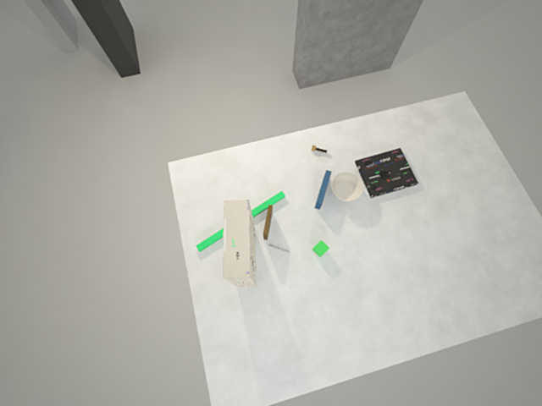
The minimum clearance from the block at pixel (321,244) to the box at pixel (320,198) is 3.8 inches.
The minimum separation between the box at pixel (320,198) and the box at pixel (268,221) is 4.9 inches.
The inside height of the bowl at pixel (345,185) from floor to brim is 1.4 inches.
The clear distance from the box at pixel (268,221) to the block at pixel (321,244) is 5.1 inches.
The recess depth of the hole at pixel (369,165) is 0.3 inches.
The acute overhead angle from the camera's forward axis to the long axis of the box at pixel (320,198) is 19°.
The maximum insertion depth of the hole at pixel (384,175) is 0.5 inches.
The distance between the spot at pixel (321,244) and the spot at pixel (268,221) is 6.3 inches.
